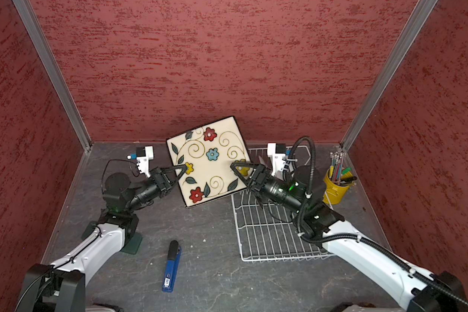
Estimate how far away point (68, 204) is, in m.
1.085
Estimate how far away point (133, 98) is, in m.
1.096
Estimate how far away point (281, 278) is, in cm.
86.3
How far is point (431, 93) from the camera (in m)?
0.818
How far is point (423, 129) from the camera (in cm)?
84.3
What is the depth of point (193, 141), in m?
0.774
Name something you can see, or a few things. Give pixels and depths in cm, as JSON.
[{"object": "blue black stapler", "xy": [173, 256], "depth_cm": 85.5}, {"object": "green sponge", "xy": [133, 250], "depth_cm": 90.5}, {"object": "pens in cup", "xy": [339, 174], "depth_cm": 99.9}]
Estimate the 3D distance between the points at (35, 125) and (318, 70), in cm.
101.9
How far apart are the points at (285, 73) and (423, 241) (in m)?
0.714
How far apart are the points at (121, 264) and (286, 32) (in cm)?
93.2
